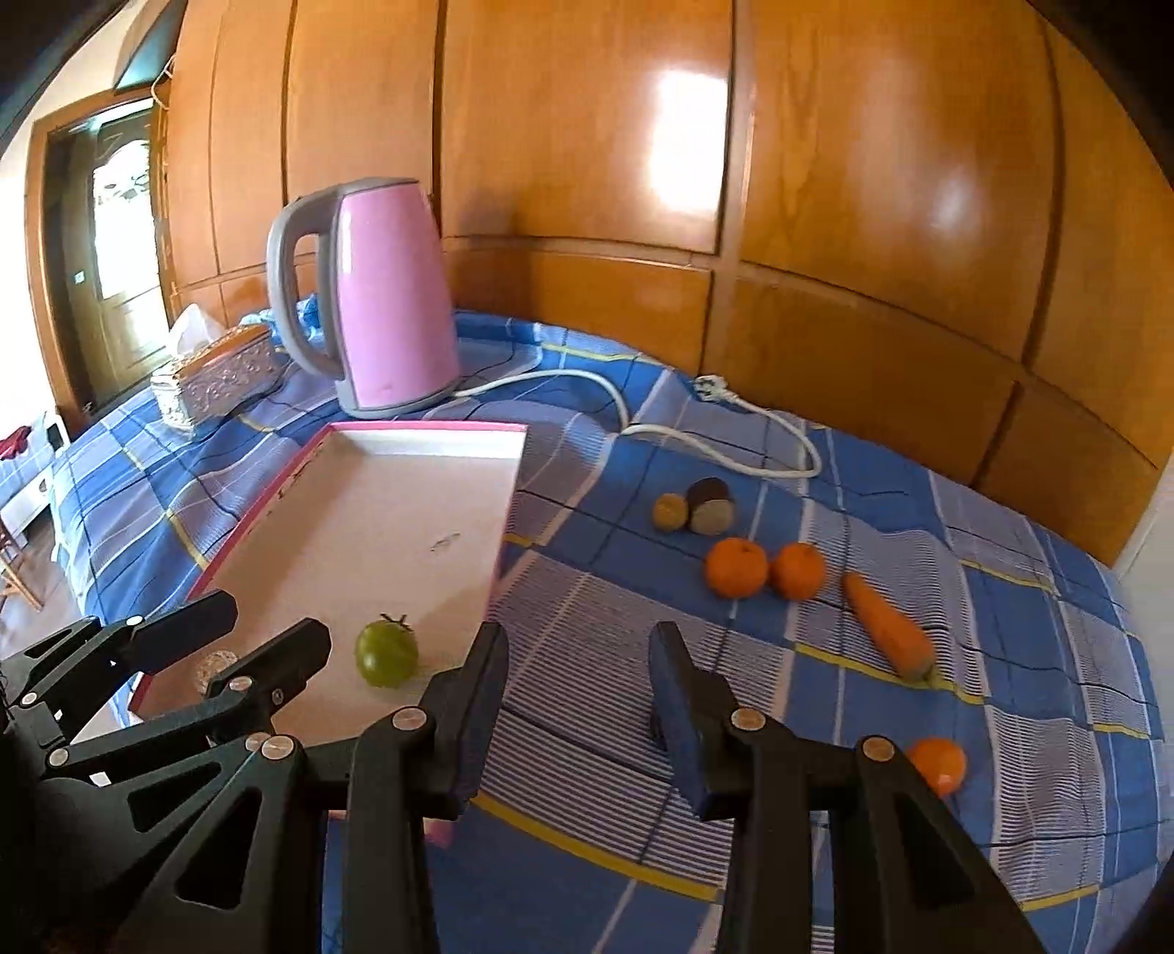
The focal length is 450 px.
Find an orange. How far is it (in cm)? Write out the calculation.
Location: (735, 564)
Opposite edges: (736, 537), (736, 598)
Span in the image = 598 - 537 = 61 px
Real span ≈ 3.7 cm
Distance = focal length × real span / span in the image = 450 × 3.7 / 61 = 27.3 cm
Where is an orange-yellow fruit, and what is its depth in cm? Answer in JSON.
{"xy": [927, 753], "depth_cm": 15.3}
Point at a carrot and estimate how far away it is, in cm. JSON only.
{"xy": [899, 637], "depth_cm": 22.0}
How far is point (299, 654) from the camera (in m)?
0.115
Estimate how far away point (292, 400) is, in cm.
47.2
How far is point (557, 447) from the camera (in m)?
0.378
